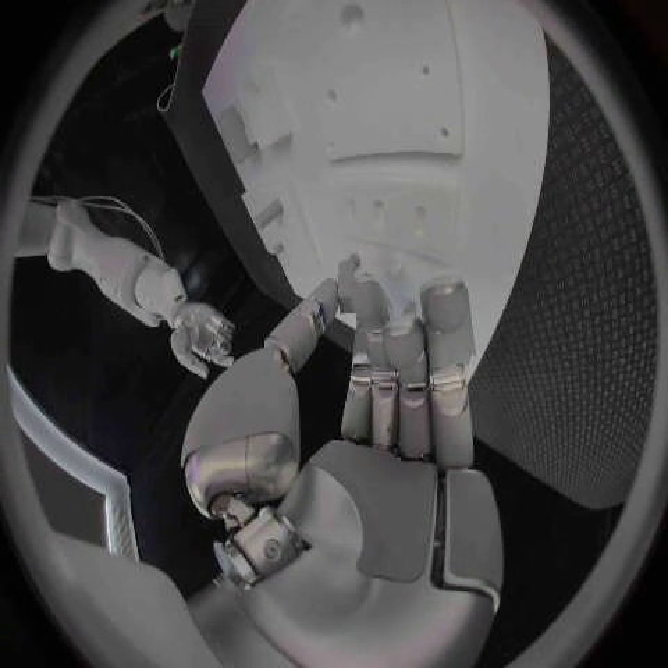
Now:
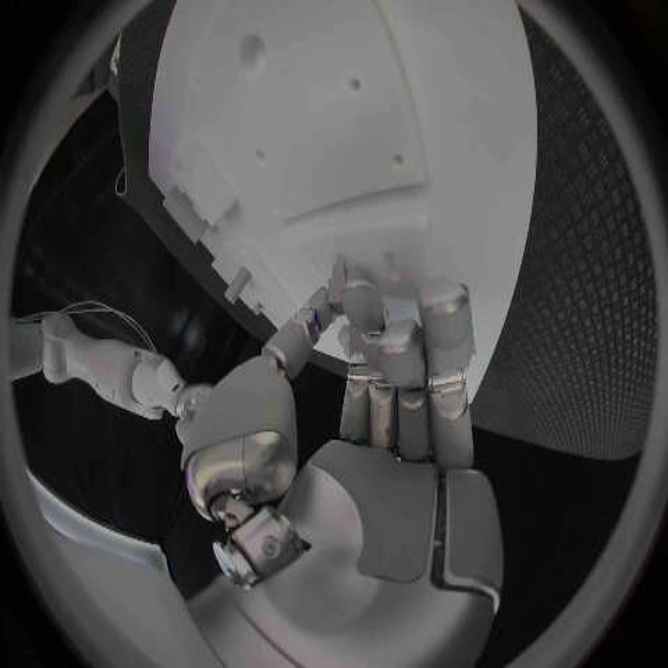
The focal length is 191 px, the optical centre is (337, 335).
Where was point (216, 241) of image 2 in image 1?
[254, 171]
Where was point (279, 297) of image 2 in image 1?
[303, 238]
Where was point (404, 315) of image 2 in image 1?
[420, 277]
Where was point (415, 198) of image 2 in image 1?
[450, 169]
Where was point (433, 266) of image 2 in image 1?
[455, 231]
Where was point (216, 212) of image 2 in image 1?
[269, 138]
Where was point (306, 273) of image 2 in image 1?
[339, 217]
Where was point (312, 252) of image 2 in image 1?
[351, 195]
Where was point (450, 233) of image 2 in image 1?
[473, 206]
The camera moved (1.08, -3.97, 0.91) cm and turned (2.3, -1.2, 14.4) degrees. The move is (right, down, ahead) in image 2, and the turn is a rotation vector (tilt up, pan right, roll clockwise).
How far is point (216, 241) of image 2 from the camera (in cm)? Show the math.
Same point in image 1: (254, 171)
Lens distortion: too large to triangulate
Depth ≈ 21.8 cm
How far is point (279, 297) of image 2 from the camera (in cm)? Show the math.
Same point in image 1: (303, 238)
Lens distortion: too large to triangulate
Depth ≈ 23.0 cm
